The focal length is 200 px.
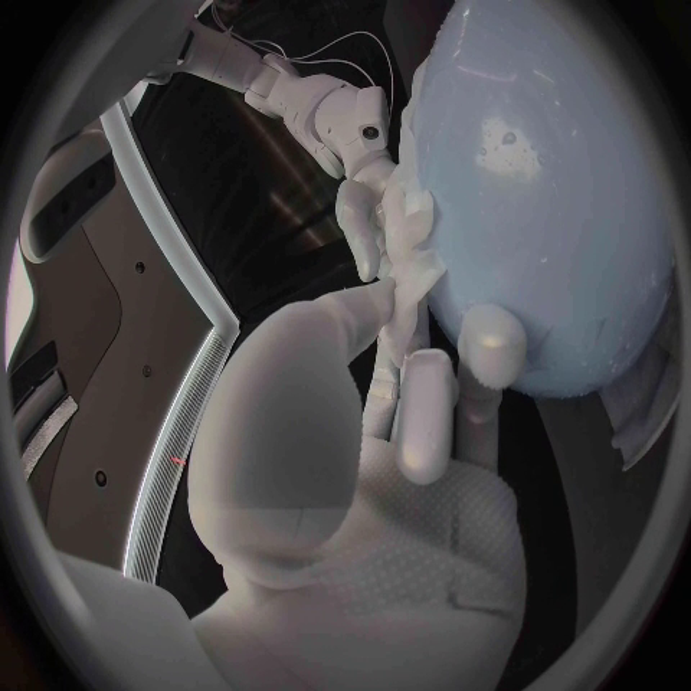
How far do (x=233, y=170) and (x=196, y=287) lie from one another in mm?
718

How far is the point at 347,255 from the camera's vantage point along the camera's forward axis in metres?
1.152

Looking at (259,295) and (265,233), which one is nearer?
(265,233)

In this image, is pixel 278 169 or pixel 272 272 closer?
pixel 278 169

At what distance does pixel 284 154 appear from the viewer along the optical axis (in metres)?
0.798

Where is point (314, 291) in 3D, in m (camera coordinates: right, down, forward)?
(-0.217, -0.286, 1.256)

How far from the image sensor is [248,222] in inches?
40.78

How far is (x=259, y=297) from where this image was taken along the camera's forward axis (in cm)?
141.8

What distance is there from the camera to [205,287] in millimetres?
1226

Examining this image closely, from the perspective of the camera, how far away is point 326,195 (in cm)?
93.8

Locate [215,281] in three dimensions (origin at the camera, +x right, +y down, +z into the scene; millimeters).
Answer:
(-1044, -408, 1310)

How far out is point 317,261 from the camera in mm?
1207

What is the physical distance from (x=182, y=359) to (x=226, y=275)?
1.946 ft

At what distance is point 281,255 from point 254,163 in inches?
19.48

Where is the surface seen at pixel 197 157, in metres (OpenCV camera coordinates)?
(-0.881, -0.889, 0.746)

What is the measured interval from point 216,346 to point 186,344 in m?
0.267

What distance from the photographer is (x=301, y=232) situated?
108.2 centimetres

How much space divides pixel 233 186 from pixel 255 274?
0.518 meters

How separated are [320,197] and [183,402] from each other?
1.371 m

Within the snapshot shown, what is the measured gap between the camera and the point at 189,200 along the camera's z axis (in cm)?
90.5
